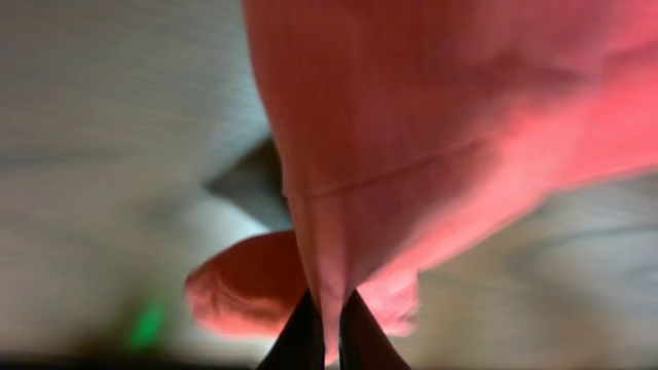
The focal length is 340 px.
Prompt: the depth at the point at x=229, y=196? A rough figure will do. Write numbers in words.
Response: Sixteen centimetres

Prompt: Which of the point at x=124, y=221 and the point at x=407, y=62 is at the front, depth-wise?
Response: The point at x=407, y=62

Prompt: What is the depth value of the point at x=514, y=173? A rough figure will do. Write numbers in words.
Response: Sixteen centimetres

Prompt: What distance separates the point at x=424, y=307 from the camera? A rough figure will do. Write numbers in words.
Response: Twenty-three centimetres

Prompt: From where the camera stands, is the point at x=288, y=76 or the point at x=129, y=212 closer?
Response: The point at x=288, y=76

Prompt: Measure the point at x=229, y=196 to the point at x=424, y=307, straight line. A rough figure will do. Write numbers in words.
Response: Sixteen centimetres

